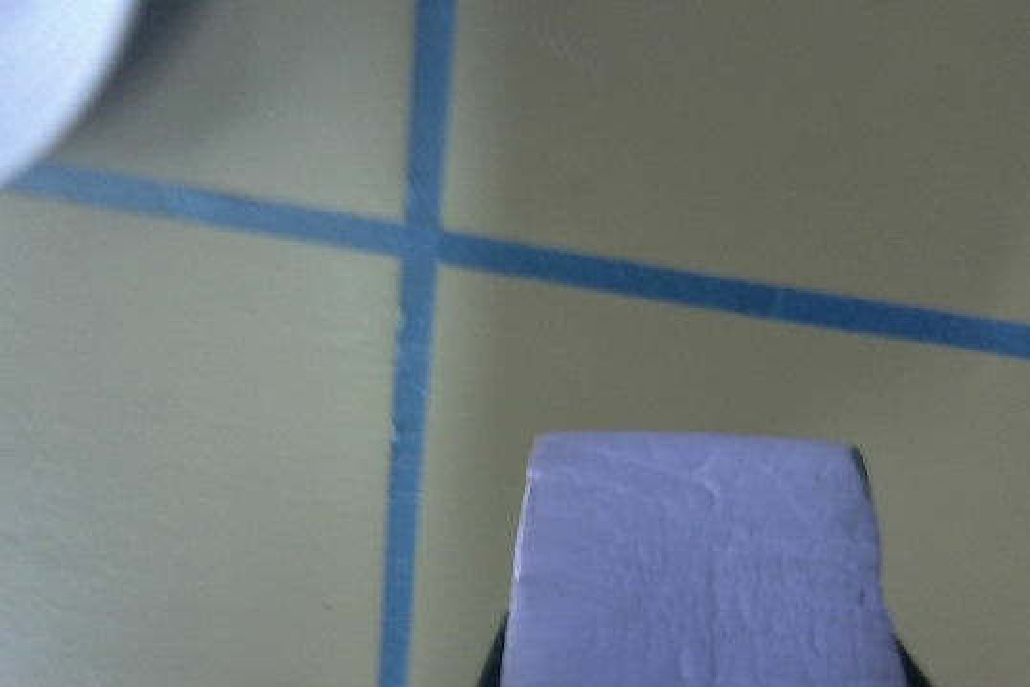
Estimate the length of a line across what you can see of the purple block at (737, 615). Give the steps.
Physical size ~ 5.2 cm
Opposite edges: (512, 615), (887, 615)
Size in the image = 887 - 512 = 375 px
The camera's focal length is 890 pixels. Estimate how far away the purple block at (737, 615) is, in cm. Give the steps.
Depth = focal length * physical size / size in the image = 890 * 5.2 / 375 = 12.3 cm
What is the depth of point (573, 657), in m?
0.12
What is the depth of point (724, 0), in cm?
20.9
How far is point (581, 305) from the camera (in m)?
0.24
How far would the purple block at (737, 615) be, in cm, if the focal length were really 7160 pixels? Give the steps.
Depth = focal length * physical size / size in the image = 7160 * 5.2 / 375 = 99.3 cm
